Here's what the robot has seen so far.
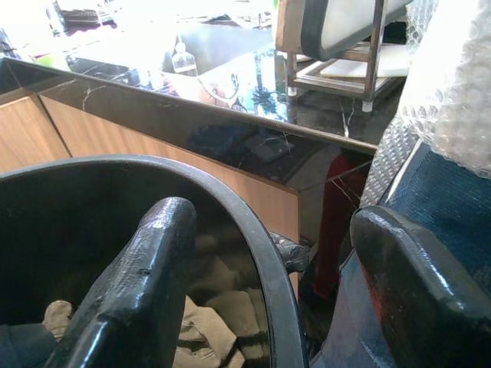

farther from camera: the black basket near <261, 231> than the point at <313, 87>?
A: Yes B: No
B
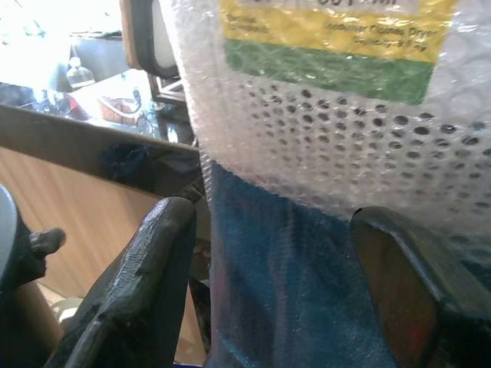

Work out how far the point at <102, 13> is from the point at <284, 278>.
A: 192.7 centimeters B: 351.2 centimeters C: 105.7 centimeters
C
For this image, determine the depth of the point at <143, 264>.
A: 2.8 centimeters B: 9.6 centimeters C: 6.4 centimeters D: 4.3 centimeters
C
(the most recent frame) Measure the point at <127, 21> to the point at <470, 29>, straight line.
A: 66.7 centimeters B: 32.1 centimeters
B
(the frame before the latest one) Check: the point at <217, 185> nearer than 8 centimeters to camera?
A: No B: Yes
A
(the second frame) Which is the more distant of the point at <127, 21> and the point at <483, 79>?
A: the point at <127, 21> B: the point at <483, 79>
A
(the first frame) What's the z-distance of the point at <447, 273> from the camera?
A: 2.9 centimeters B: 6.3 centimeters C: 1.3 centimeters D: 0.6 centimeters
B
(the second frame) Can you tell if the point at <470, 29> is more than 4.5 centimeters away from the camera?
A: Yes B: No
A
